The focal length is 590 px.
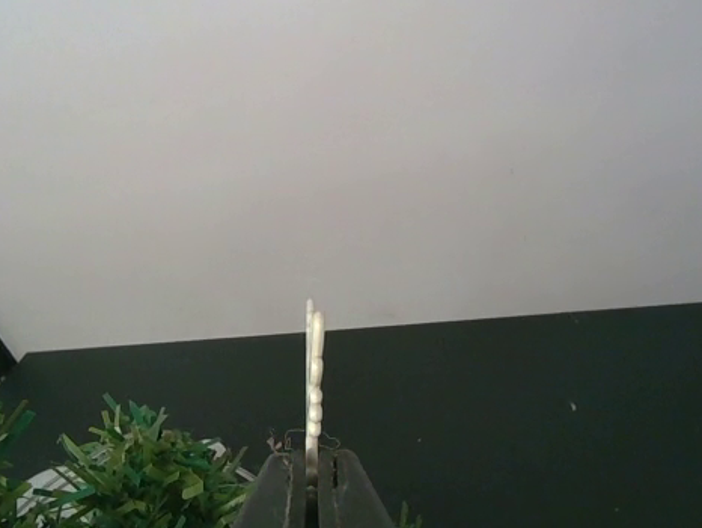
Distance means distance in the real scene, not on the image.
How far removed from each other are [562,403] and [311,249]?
316 millimetres

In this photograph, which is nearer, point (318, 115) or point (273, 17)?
point (273, 17)

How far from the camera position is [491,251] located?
66.5 centimetres

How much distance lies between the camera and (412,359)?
688 millimetres

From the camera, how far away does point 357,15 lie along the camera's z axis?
0.54 m

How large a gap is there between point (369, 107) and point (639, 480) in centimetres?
41.0

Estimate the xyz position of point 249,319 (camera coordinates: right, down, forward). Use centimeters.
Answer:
(-13.7, 7.4, 78.4)

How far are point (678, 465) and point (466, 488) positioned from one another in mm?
174

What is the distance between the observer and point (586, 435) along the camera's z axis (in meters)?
0.56

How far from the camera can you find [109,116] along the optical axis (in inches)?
25.19

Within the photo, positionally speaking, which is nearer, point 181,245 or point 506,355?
point 506,355

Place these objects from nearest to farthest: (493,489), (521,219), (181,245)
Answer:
1. (493,489)
2. (521,219)
3. (181,245)

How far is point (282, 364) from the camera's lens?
736 millimetres

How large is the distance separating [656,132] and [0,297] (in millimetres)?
870

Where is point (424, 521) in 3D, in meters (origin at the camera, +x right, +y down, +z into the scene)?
(0.064, 0.225, 0.517)

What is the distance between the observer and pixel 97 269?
77.6cm

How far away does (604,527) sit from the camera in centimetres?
48.0

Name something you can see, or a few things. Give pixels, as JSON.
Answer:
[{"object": "flat white snowflake ornament", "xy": [314, 368]}]
